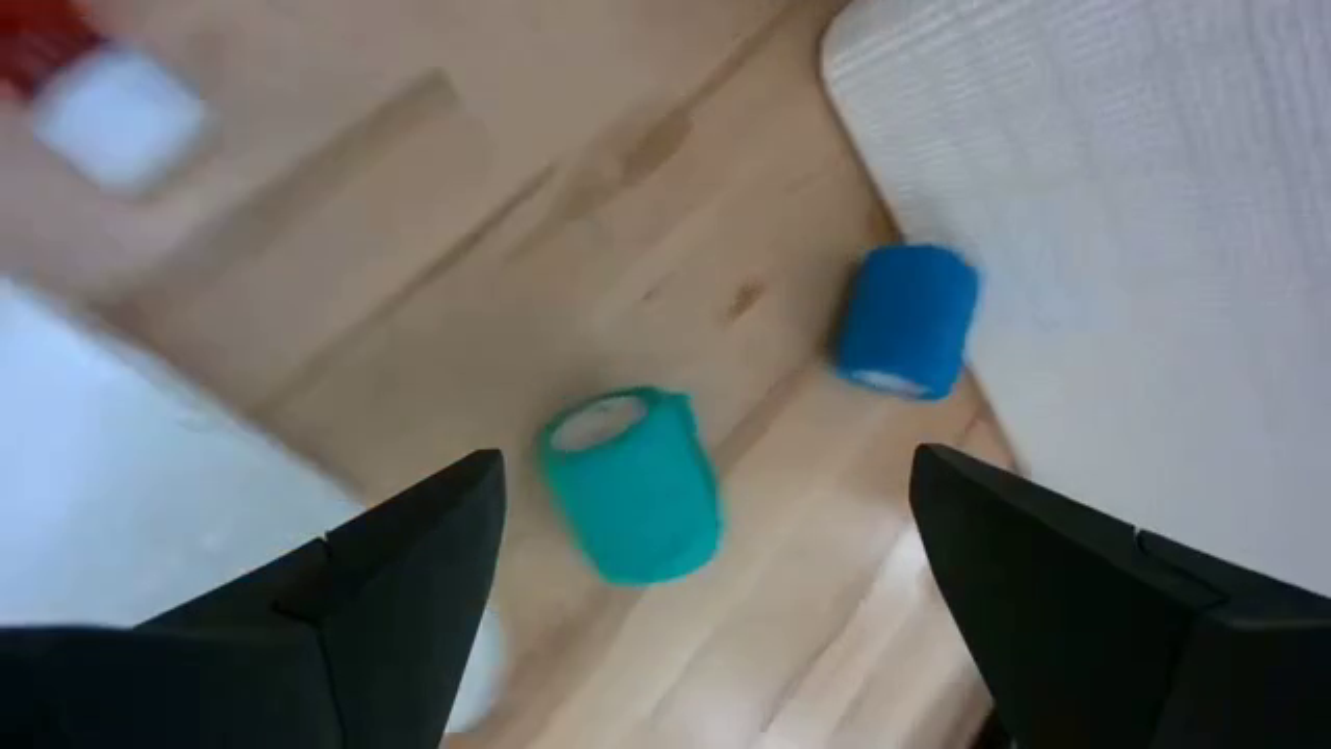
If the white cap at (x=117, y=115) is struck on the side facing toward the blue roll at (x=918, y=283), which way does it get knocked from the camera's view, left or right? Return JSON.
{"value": "left"}
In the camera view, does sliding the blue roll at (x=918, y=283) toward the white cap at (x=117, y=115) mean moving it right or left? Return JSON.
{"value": "left"}
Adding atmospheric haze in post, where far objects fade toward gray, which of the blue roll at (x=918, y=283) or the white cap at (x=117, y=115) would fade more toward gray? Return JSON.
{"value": "the blue roll"}
